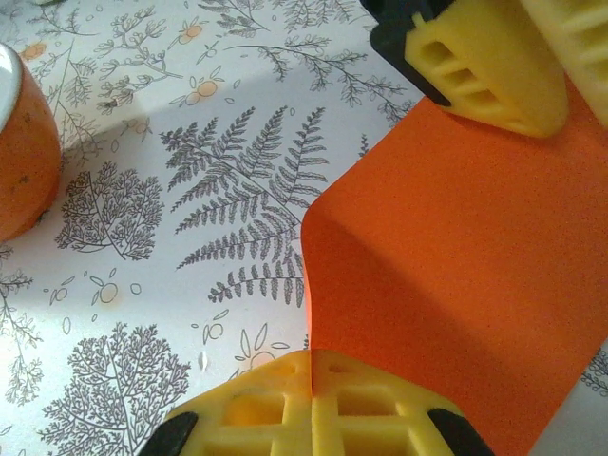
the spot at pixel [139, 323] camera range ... 0.156 m.
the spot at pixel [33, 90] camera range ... 0.170 m.
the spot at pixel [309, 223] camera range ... 0.152 m.
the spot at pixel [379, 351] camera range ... 0.122 m.
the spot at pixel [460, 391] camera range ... 0.114 m.
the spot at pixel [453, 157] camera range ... 0.143 m.
